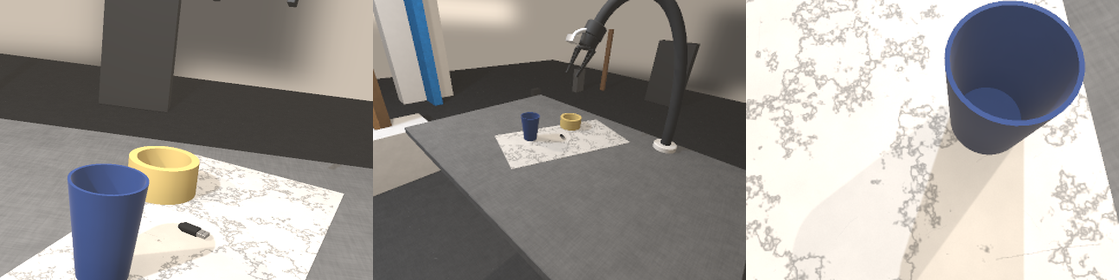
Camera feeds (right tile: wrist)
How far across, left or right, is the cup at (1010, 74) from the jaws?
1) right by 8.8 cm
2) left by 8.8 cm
1

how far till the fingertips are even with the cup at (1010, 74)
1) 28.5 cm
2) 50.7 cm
1

